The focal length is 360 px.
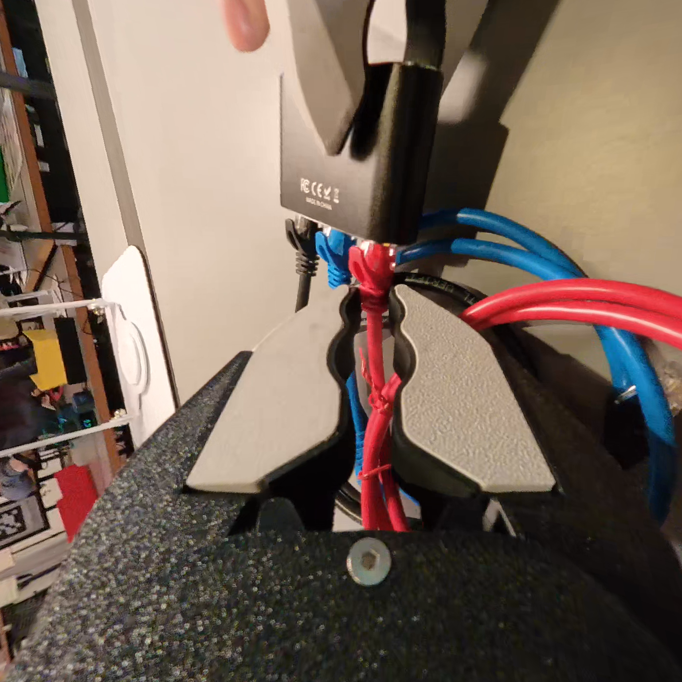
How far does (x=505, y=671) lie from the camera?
0.136 ft

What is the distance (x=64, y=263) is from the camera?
4.618 feet

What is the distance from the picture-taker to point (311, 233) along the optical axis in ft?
0.505

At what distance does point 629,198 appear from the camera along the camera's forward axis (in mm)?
98

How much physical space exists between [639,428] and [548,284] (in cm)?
5.3

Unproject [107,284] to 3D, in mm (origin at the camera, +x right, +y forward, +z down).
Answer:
(-285, 470, -75)

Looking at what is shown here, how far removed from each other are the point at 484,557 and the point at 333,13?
113 millimetres

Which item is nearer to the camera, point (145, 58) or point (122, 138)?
point (145, 58)

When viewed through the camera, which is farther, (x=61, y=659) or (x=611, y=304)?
(x=611, y=304)

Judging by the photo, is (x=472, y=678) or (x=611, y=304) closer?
(x=472, y=678)

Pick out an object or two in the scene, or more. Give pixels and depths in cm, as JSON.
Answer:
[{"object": "black switch", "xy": [352, 178], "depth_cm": 11.2}, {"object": "loose black plug", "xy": [628, 422], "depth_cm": 10.5}, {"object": "blue plug", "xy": [335, 256], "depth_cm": 14.3}, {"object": "beige table", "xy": [637, 76], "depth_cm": 9.0}, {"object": "red plug", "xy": [373, 265], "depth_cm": 12.5}]

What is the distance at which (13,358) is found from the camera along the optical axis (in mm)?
1864

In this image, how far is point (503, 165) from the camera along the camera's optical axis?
0.121 m

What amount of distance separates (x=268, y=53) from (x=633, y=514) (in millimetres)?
257

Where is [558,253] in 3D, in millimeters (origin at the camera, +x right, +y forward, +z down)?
(72, 108, -29)

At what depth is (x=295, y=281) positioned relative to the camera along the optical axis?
218mm

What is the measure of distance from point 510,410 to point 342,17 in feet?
0.326

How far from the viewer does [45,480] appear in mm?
2151
